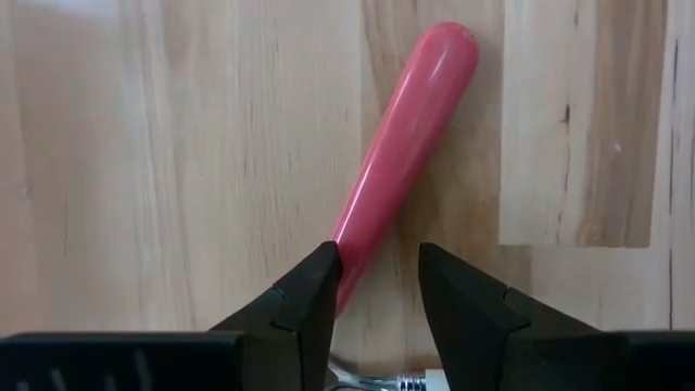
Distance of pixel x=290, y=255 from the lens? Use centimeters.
12 cm
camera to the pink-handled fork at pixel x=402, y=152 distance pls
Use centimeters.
10 cm
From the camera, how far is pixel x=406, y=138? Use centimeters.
10 cm
